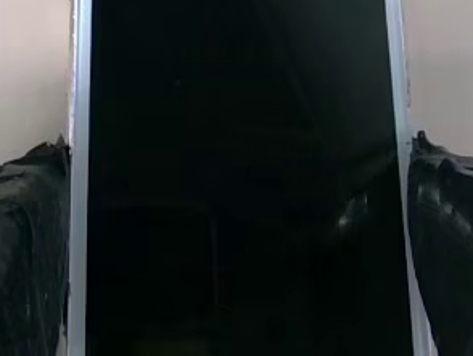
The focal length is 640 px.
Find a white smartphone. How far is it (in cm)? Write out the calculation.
Location: (250, 350)
Edge pixels: (71, 143), (409, 143)
Size in pixels = 409 - 71 = 338 px
True size: about 5.3 cm
Depth = focal length * true size / size in pixels = 640 * 5.3 / 338 = 10.0 cm
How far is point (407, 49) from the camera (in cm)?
11.8
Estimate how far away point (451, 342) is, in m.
0.08
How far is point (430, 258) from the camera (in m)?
0.09
